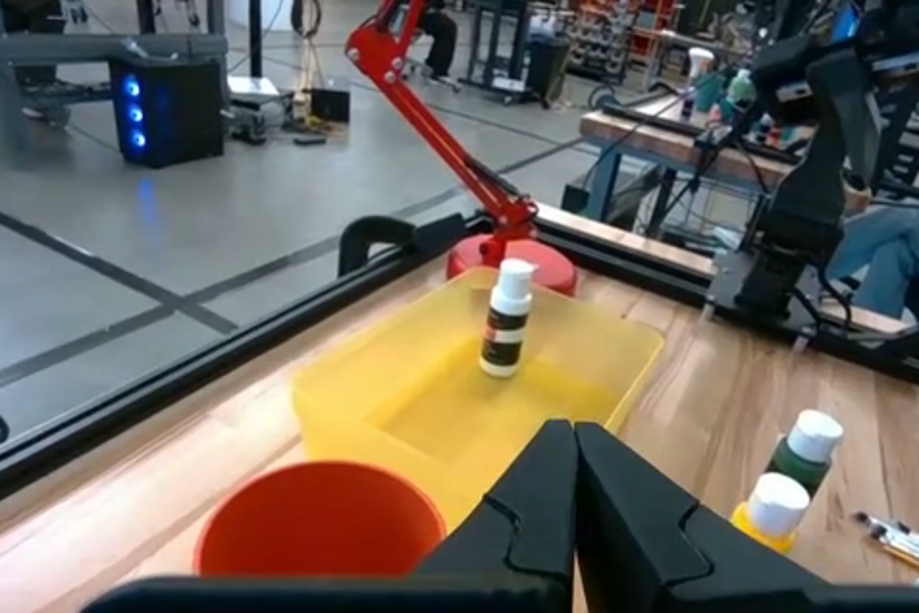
(1) To line the red cup up horizontally with the bottle at (x=511, y=292) in the image, which way should it slide, right or left?
Solution: right
(2) Subtracting the camera distance of the red cup from that of the bottle at (x=511, y=292), is the result negative or positive?
Solution: positive
(3) If a sonar at the camera pinged, whose echo would come back last, the red cup or the bottle at (x=511, y=292)?
Solution: the bottle
(4) If the red cup is dragged toward the bottle at (x=511, y=292), which side of the red cup trails, left or right?
Solution: left
